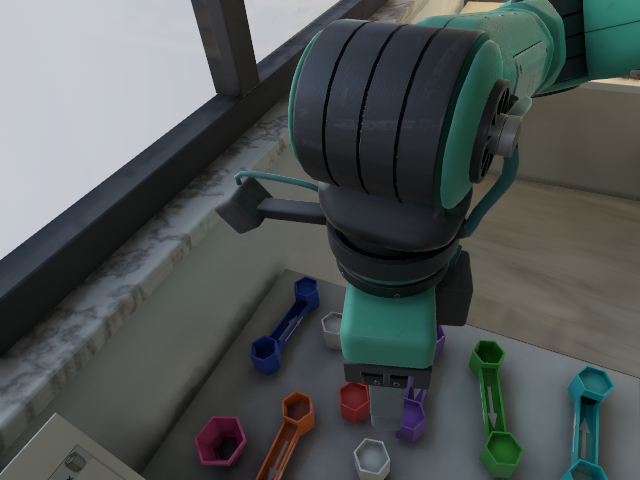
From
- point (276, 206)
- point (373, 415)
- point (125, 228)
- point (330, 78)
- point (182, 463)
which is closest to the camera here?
point (330, 78)

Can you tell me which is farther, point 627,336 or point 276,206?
point 627,336

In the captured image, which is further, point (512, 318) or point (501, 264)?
point (501, 264)

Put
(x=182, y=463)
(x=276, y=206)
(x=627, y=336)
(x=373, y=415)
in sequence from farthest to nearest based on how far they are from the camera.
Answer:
(x=627, y=336)
(x=182, y=463)
(x=373, y=415)
(x=276, y=206)

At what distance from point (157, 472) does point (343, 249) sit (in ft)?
1.667

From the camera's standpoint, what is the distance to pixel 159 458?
1.881 ft

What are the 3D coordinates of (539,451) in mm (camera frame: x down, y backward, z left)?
(261, -535, -271)

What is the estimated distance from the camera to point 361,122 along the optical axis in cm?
15.9

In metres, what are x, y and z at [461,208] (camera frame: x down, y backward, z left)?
(-0.014, -0.196, -0.064)

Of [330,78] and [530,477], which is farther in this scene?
[530,477]

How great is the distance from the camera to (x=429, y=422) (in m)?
0.573

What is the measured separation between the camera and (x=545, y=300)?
1547 millimetres

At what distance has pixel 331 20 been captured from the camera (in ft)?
2.741

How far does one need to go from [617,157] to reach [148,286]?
1971 millimetres

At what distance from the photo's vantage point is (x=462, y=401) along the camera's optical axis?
1.933 ft

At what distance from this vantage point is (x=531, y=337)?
1448mm

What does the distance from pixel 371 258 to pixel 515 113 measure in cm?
8.7

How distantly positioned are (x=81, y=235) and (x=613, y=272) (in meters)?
1.772

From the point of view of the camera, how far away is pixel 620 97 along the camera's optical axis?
5.378 feet

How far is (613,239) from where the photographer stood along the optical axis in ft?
5.650

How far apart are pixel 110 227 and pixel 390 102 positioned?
16.27 inches

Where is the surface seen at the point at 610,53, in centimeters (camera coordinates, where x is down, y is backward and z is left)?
(-16.5, -38.3, -25.7)

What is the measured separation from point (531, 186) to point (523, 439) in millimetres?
1697
